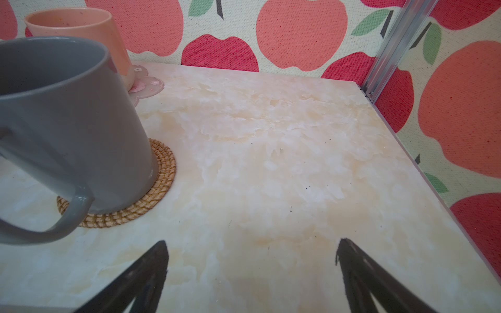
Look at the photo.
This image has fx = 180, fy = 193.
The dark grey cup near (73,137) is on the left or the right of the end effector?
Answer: left
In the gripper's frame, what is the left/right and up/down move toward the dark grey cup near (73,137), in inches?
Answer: left 4 inches, then up 2 inches
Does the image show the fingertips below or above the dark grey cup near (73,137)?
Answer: below
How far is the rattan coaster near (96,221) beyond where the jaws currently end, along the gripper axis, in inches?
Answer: 2 inches
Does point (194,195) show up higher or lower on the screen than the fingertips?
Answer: higher
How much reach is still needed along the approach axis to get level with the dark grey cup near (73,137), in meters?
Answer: 0.04 meters
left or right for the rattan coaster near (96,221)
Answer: left
